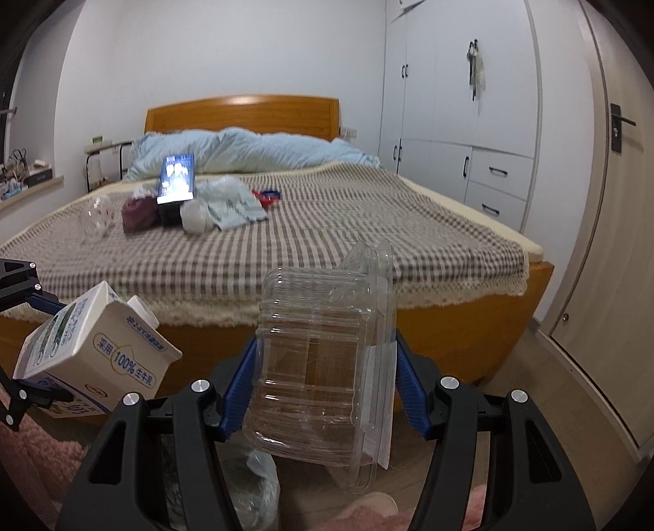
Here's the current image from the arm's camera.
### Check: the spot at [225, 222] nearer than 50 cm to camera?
Yep.

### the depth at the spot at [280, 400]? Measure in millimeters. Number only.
107

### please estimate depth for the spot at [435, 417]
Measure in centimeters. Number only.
6.8

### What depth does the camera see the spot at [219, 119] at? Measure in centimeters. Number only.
177.4

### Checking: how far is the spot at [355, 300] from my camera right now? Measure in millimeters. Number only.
118

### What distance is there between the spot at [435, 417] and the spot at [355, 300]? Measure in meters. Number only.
0.065

